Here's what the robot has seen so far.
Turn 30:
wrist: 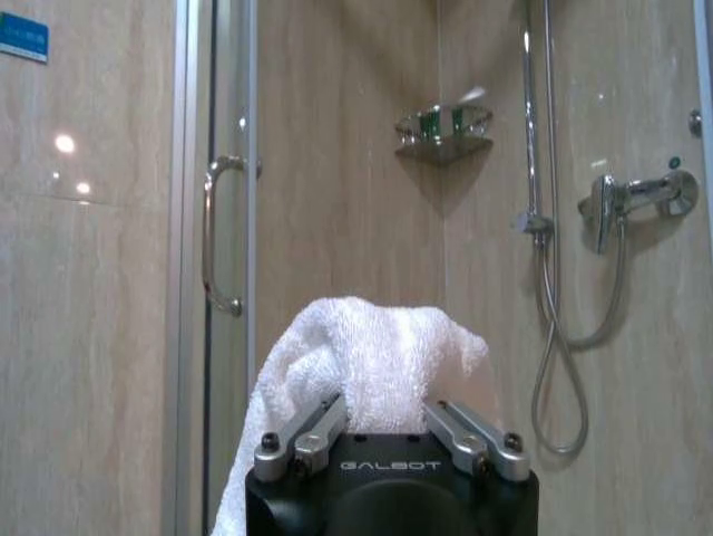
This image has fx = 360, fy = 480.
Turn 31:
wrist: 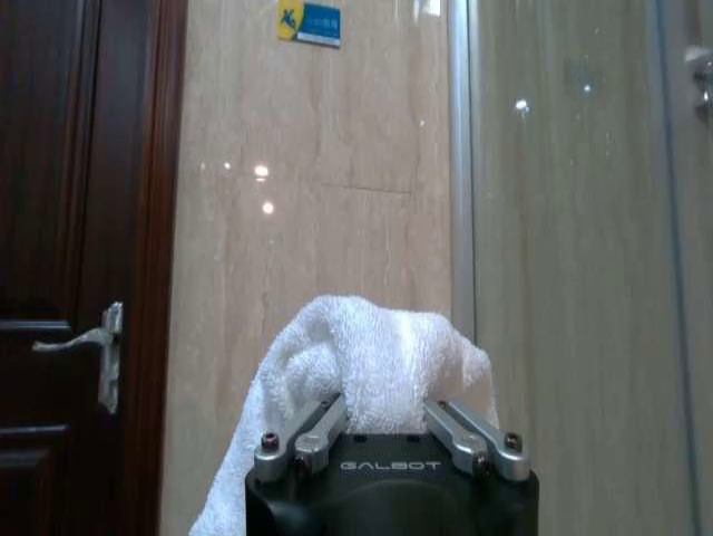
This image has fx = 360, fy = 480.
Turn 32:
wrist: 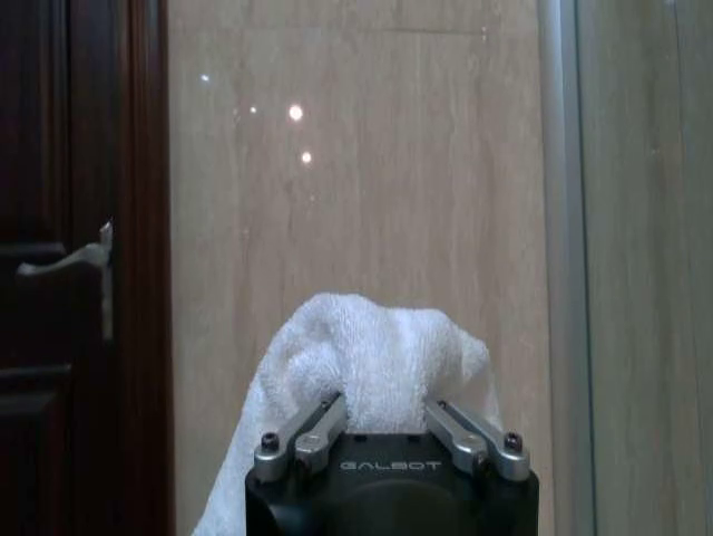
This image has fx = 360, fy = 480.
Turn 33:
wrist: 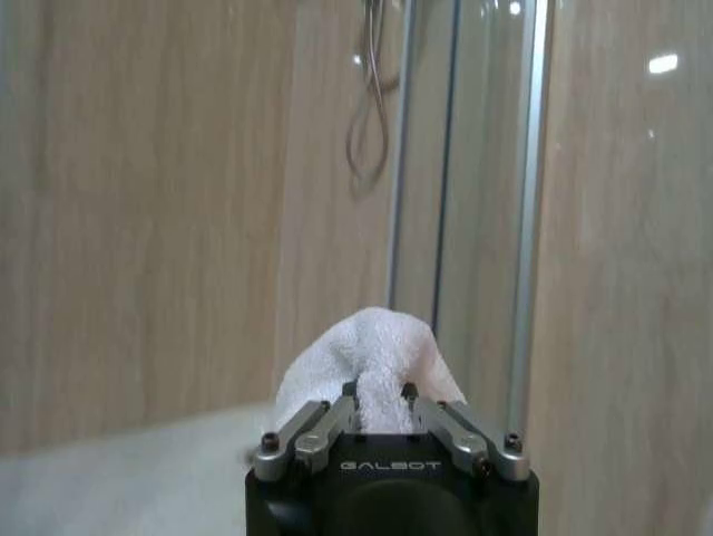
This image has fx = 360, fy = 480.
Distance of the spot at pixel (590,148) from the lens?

733 millimeters.

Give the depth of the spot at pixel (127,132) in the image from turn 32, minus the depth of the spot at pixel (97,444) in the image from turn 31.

-164 millimeters.

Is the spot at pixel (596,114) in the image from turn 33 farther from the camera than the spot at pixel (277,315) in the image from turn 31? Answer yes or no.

Yes.

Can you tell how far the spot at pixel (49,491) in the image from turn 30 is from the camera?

645 millimeters.

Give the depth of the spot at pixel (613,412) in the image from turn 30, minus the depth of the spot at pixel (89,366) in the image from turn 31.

185 millimeters.

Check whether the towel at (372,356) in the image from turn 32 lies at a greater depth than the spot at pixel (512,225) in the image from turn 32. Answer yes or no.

No.

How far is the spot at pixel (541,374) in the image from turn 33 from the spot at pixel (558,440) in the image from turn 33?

102 millimeters.

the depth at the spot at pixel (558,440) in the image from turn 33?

734 millimeters.

